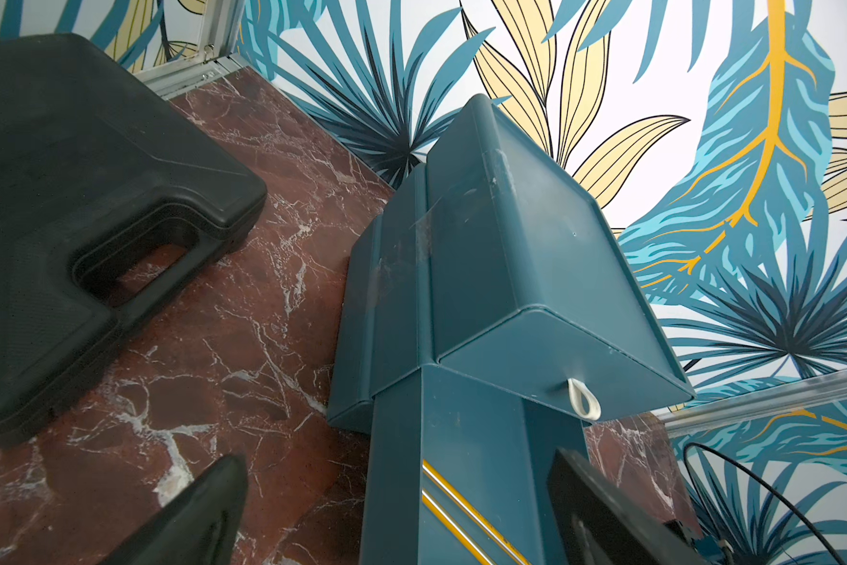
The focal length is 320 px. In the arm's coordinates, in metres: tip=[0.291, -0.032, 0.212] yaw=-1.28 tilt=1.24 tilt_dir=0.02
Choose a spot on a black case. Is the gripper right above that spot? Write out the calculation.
Black case: at (80, 177)
Spot straight below the gripper: (214, 519)
Offset right in the picture ≈ -0.150 m
Offset up in the picture ≈ 0.160 m
Picture right, in the arm's axes = (cos(yaw), sin(yaw)) = (cos(-1.28), sin(-1.28)) = (0.287, -0.958)
Picture up, in the arm's axes = (-sin(yaw), cos(yaw)) = (0.958, 0.287)
Move = offset right · picture right + offset up · picture up = -0.150 · (0.287, -0.958) + 0.160 · (0.958, 0.287) = (0.110, 0.190) m
New position = tip + move = (0.291, -0.032) + (0.110, 0.190) = (0.401, 0.158) m
Distance to move = √(0.110² + 0.190²) = 0.220 m
Lined up (within 0.02 m)? 0.220 ≥ 0.02, so no
